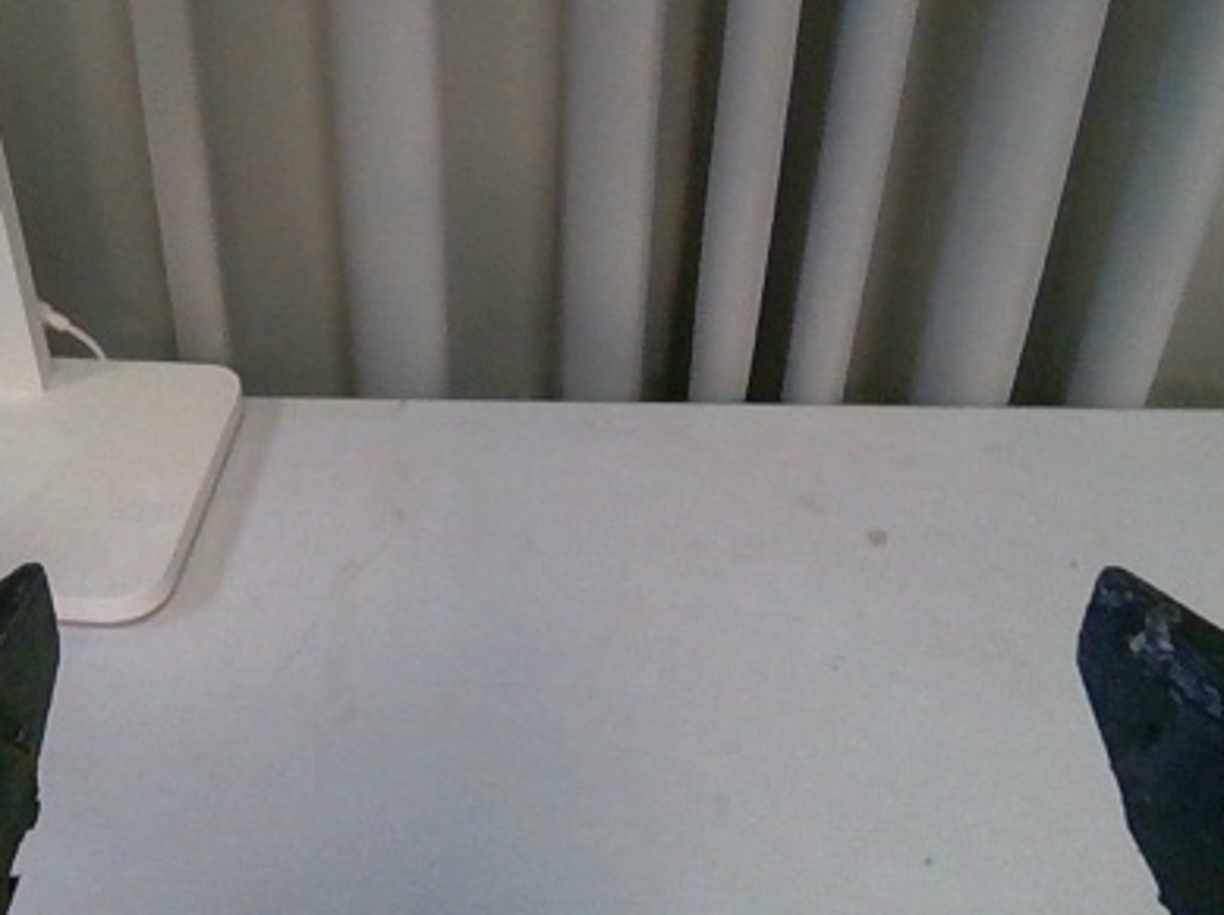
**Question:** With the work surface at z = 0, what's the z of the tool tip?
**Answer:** ~0.268 m

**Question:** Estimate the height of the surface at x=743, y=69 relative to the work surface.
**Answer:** ~0.165 m

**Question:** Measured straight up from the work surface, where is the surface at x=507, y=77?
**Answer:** ~0.146 m

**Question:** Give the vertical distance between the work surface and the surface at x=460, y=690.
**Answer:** ~0.000 m

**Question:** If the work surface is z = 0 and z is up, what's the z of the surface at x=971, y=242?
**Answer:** ~0.085 m

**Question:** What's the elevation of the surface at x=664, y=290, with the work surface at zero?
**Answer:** ~0.038 m

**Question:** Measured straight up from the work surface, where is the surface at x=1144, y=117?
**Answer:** ~0.144 m

